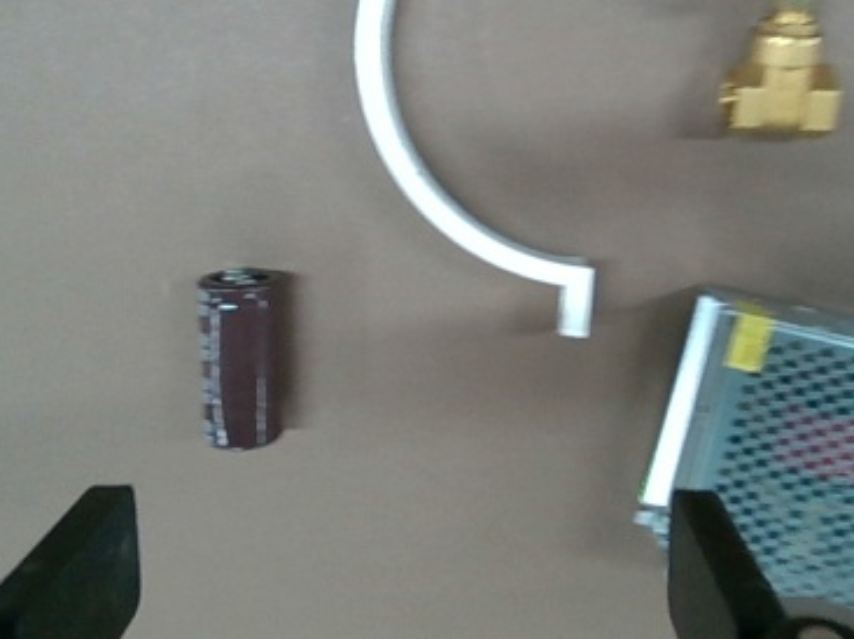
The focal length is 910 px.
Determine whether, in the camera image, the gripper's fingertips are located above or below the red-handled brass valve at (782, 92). The gripper's fingertips appear below the red-handled brass valve at (782, 92) in the camera image.
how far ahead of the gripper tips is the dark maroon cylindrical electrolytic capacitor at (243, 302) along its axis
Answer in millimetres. 160 mm along the approach axis.
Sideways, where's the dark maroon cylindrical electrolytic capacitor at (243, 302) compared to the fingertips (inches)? From here, 3 in left.
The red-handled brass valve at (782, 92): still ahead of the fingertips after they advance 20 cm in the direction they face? no
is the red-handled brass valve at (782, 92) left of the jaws no
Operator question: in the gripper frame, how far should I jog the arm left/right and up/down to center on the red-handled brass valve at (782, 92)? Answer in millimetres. It's 118 mm right and 85 mm up.
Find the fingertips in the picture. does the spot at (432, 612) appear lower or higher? In the picture, the spot at (432, 612) appears lower than the fingertips.
